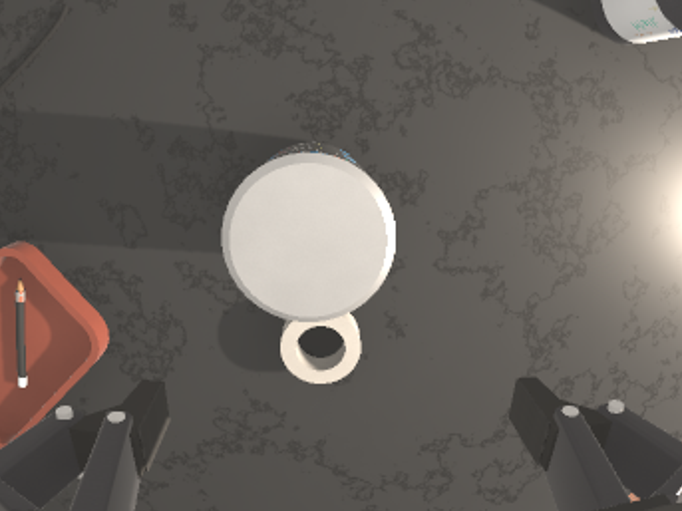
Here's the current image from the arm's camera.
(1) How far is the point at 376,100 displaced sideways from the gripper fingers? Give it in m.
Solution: 0.031 m right, approximately.
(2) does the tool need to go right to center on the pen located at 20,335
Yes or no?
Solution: no
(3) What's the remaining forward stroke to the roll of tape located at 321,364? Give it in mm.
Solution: 176 mm or so.
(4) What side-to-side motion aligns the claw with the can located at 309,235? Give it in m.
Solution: Maybe 0.010 m left.
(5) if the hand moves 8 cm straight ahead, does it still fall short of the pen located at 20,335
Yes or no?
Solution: yes
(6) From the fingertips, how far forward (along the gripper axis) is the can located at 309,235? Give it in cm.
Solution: Something like 7.8 cm.
